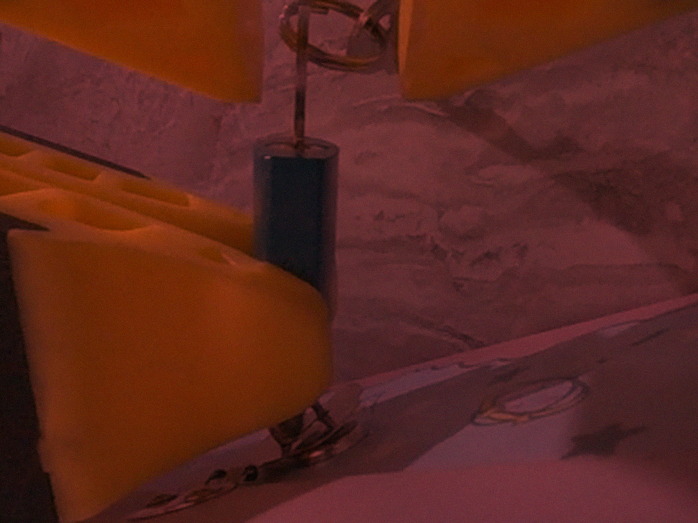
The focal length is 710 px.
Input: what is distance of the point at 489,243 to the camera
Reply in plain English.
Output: I'd say 128 mm.
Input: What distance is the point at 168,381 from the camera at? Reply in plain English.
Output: 82 mm from the camera.
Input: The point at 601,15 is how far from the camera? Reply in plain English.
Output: 71 mm.
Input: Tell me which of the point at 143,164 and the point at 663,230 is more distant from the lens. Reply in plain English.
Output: The point at 143,164.
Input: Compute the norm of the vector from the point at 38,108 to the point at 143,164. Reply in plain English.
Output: Best guess: 74 mm.
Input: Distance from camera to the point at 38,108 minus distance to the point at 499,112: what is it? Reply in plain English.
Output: 142 mm behind.
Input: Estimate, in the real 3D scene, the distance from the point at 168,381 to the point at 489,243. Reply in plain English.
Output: Close to 68 mm.
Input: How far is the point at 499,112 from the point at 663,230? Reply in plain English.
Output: About 33 mm.
